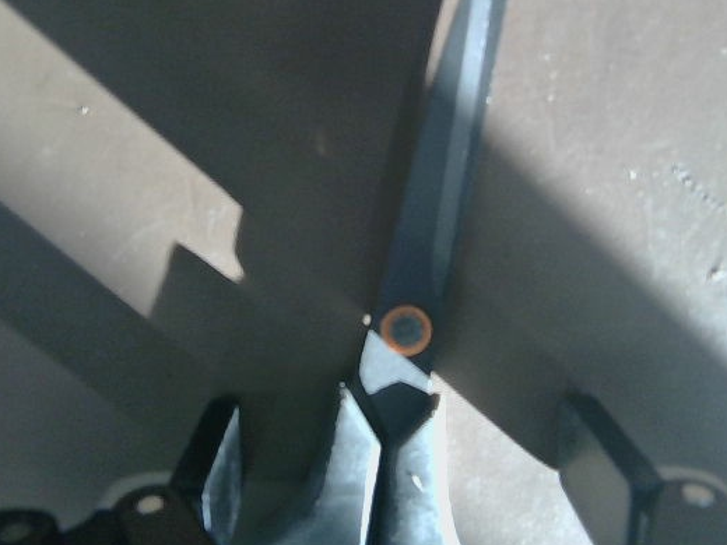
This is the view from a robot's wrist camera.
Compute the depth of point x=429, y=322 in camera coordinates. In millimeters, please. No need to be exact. approx. 133 mm
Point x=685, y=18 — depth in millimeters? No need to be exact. approx. 126 mm
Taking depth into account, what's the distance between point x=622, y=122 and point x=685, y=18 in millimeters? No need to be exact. approx. 22 mm
